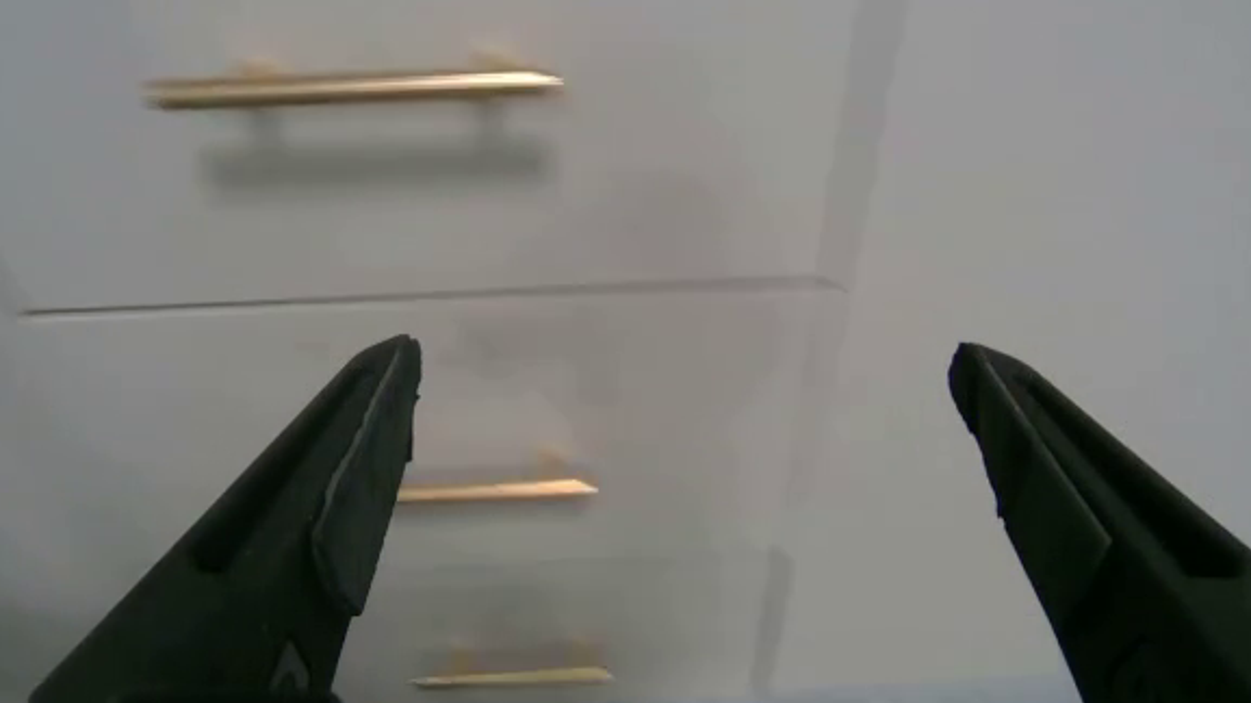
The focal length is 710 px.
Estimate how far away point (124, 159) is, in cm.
28.9
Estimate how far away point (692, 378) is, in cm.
40.1
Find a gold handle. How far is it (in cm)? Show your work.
Location: (248, 90)
Edge pixels: (146, 95), (560, 79)
Size in pixels = sqrt((560 - 146)^2 + (95 - 79)^2) = 414 px
Physical size ≈ 15.1 cm
Depth = focal length * physical size / size in pixels = 710 * 15.1 / 414 = 25.9 cm
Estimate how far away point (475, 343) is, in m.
0.370
